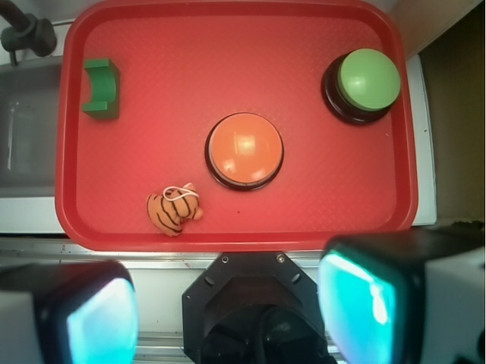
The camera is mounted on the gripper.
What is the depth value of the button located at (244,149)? 25.8 cm
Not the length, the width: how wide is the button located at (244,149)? 8.0 cm
